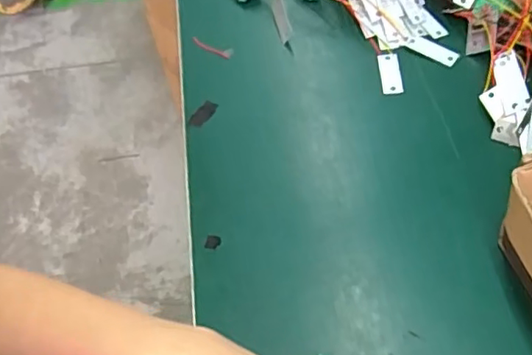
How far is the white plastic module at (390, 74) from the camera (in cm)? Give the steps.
Opposite edges: (386, 53), (393, 95)
Real size ≈ 3.5 cm
Size in pixels = sqrt((393 - 386)^2 + (95 - 53)^2) = 43 px
Focal length ≈ 570 px
Distance = focal length * real size / size in pixels = 570 * 3.5 / 43 = 46.4 cm
